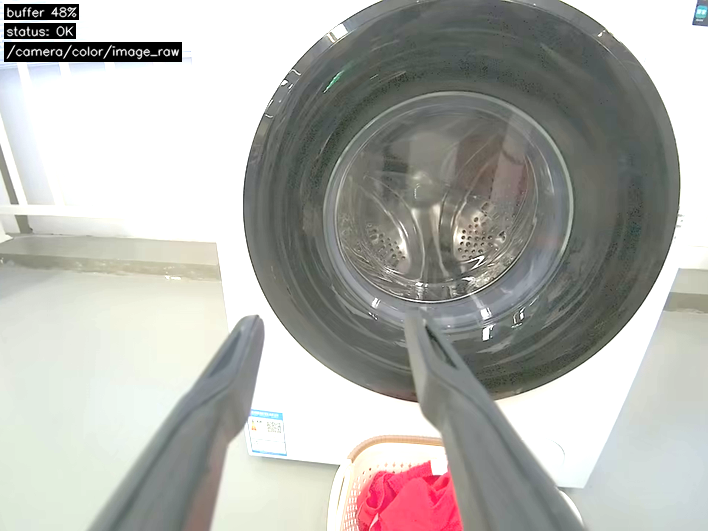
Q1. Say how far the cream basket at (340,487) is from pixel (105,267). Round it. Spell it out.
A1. forty-eight inches

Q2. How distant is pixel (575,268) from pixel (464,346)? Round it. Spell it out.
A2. six inches

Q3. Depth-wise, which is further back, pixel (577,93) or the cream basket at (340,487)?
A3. the cream basket at (340,487)

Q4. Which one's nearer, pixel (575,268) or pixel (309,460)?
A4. pixel (575,268)

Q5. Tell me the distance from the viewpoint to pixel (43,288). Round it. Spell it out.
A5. forty-seven inches

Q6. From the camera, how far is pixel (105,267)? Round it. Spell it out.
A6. fifty inches

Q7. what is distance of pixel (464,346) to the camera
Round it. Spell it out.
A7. eighteen inches

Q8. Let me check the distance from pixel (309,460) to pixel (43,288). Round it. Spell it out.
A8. forty-seven inches

